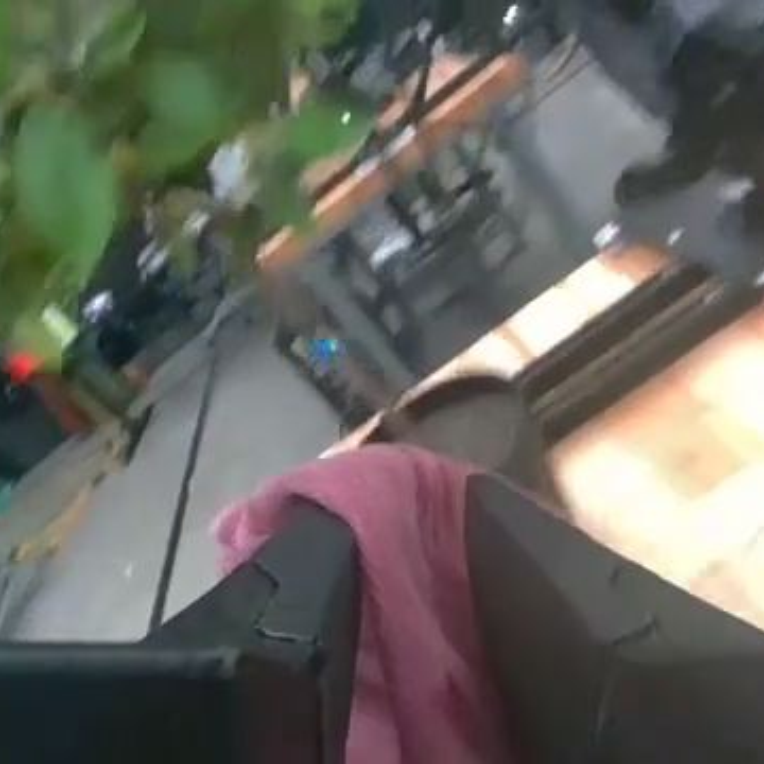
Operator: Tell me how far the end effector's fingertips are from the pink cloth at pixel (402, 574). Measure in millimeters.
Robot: 22 mm
